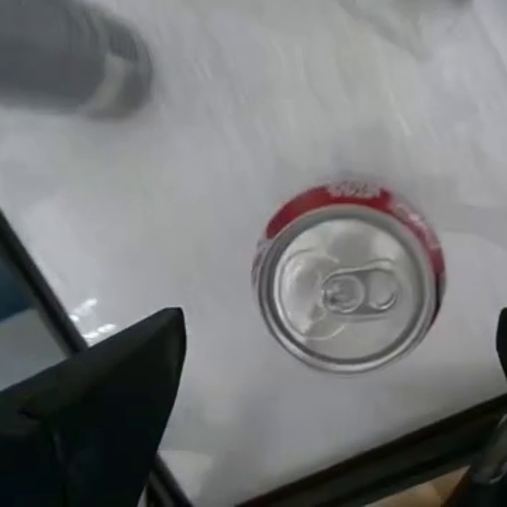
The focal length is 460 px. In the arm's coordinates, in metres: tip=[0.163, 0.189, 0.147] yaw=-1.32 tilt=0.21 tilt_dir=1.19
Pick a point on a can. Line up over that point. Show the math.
Can: at (347, 293)
Where the gripper would land: (353, 292)
Offset right in the picture ≈ -0.002 m
Offset up in the picture ≈ 0.000 m
Picture right, in the arm's axes = (cos(yaw), sin(yaw)) = (cos(-1.32), sin(-1.32)) = (0.248, -0.969)
Picture up, in the arm's axes = (-sin(yaw), cos(yaw)) = (0.969, 0.248)
Move = offset right · picture right + offset up · picture up = -0.002 · (0.248, -0.969) + 0.000 · (0.969, 0.248) = (0.000, 0.002) m
Goal = tip + move = (0.163, 0.189) + (0.000, 0.002) = (0.163, 0.191) m
Distance to move = √(0.000² + 0.002²) = 0.002 m
Lined up before the move (within 0.02 m)? 0.002 < 0.02, so yes
